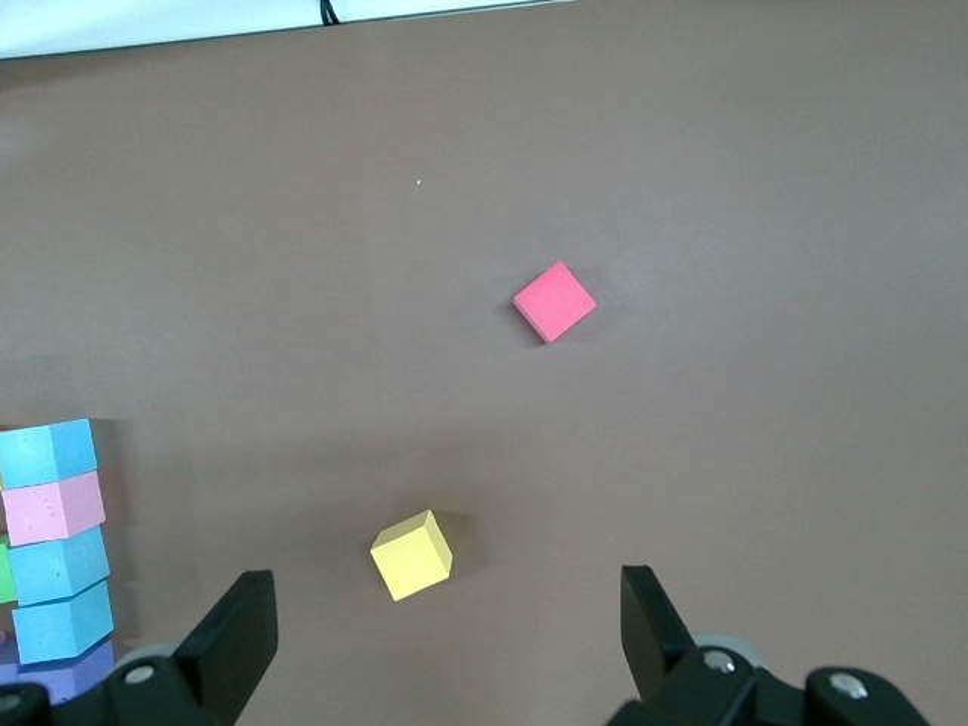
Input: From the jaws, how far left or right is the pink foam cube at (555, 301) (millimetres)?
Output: I'd say 83 mm right.
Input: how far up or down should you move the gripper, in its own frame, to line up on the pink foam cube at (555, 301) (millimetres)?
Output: It's 74 mm up in the gripper's frame.
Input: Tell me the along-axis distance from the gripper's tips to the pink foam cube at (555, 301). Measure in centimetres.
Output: Close to 43.2 cm.
